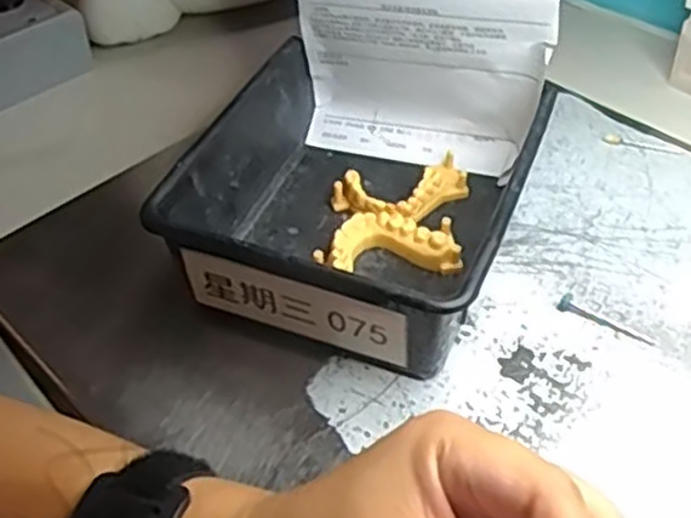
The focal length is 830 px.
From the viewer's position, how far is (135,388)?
0.401m

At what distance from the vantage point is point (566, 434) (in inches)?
14.76

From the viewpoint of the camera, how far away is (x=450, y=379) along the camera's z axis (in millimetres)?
397

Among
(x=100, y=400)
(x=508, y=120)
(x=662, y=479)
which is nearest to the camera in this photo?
(x=662, y=479)

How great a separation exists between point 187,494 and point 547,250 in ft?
0.812

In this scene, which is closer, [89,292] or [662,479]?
[662,479]

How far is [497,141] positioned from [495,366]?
153mm

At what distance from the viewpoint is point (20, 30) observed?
555mm

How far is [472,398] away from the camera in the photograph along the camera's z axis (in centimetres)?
38.9

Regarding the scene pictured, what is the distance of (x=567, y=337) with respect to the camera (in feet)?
1.352

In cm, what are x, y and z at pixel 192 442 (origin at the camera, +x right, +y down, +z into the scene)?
(-6.8, 8.1, 38.0)

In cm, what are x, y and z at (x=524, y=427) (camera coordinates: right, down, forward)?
(8.0, 7.5, 37.7)

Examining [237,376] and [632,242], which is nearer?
[237,376]

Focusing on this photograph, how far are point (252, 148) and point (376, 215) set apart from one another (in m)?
0.080

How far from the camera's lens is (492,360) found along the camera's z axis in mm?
404

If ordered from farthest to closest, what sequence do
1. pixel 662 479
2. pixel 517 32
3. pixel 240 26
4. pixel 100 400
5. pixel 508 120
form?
pixel 240 26
pixel 508 120
pixel 517 32
pixel 100 400
pixel 662 479

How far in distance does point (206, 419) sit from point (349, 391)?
67 mm

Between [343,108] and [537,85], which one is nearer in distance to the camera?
[537,85]

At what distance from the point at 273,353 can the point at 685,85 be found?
0.349 metres

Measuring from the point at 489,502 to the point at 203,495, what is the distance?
100 millimetres

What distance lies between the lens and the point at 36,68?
1.880 ft

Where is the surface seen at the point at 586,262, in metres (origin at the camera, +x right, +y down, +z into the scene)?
(0.130, 0.002, 0.447)

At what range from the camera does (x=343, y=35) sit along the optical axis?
1.569 ft
